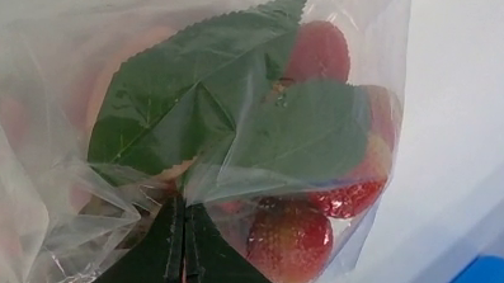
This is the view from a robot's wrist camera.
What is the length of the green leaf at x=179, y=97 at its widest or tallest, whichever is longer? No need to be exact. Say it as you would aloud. Eight centimetres.
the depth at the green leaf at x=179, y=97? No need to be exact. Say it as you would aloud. Fifteen centimetres.
